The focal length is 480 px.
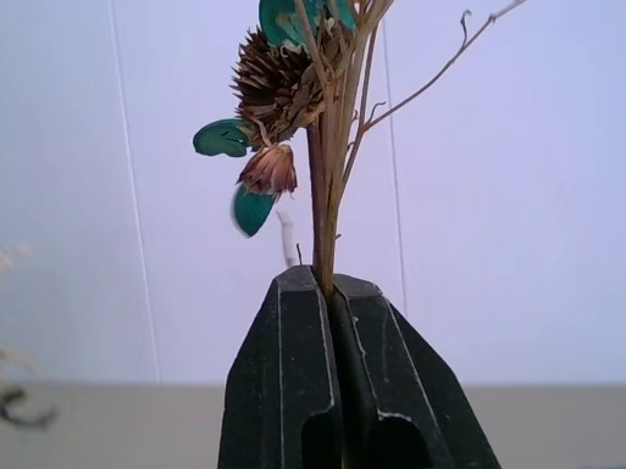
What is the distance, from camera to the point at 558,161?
2.010 feet

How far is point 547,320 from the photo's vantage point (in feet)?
2.102

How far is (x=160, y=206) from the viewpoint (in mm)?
711

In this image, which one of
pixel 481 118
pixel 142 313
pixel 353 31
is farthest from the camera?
pixel 142 313

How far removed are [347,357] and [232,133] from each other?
0.058 m

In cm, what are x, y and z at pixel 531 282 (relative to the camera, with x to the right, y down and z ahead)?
(27.9, 6.1, 63.7)

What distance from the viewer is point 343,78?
0.093 metres

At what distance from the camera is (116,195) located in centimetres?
71.9

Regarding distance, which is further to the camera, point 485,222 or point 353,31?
point 485,222

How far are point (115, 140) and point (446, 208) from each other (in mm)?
485

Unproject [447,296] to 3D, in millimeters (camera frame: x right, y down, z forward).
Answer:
(177, 83, 654)

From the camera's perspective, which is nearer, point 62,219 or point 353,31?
point 353,31

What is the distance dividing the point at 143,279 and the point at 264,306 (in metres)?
0.697

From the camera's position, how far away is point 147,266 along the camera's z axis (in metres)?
0.724

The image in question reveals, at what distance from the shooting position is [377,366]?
6.7cm

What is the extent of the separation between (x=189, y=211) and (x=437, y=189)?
0.349 meters

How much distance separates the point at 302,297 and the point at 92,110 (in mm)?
737

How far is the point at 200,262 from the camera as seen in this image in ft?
2.333

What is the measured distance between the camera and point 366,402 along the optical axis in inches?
2.49

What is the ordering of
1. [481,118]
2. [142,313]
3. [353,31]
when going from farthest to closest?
[142,313] > [481,118] > [353,31]

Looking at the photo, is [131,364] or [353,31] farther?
[131,364]

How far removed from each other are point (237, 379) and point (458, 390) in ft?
0.098

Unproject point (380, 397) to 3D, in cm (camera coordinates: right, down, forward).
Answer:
(0.9, 2.1, 6.3)
